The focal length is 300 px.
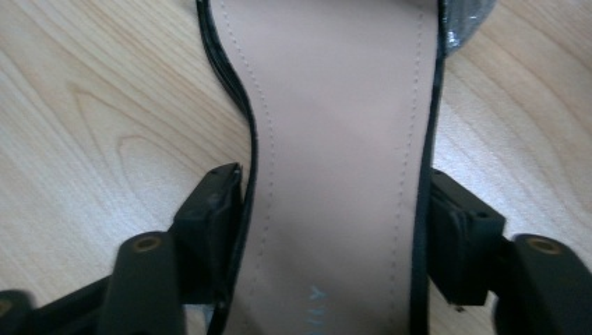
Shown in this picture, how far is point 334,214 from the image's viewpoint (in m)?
0.076

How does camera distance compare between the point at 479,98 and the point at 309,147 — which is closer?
the point at 309,147

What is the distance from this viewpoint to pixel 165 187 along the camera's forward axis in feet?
0.386

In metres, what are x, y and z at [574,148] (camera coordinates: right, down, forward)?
(0.098, -0.006, 0.106)

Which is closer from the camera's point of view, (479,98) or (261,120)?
(261,120)

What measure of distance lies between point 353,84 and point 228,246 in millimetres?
56

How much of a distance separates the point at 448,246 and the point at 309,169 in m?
0.038

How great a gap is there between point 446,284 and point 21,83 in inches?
6.72

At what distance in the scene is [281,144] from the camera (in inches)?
3.24

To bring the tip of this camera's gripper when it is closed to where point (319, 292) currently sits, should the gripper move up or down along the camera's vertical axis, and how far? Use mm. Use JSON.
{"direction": "down", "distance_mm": 23}

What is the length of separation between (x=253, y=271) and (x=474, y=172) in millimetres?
85

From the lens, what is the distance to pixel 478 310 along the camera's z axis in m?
0.101

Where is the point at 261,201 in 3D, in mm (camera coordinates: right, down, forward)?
(-9, 9, 78)

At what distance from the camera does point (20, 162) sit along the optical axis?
0.405 ft

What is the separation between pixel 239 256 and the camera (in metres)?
0.075

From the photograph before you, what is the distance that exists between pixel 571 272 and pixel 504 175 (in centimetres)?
5.8

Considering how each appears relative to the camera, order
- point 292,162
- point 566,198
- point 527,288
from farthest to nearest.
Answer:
point 566,198 > point 292,162 > point 527,288

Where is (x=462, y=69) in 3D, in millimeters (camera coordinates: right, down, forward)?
(61, -36, 110)

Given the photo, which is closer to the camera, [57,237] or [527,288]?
[527,288]

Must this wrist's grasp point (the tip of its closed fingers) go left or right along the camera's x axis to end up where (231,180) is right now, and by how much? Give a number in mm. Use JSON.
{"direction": "left", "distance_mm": 27}

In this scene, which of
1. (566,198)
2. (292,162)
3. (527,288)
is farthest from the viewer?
(566,198)

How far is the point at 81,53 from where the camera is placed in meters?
0.123

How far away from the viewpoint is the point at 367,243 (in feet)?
0.243

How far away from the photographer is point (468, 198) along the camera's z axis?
74mm

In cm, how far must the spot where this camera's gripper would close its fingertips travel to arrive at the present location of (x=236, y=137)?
3.6

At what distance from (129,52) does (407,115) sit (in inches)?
4.31

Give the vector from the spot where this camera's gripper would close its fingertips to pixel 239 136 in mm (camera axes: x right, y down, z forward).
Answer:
(-30, -18, 4)
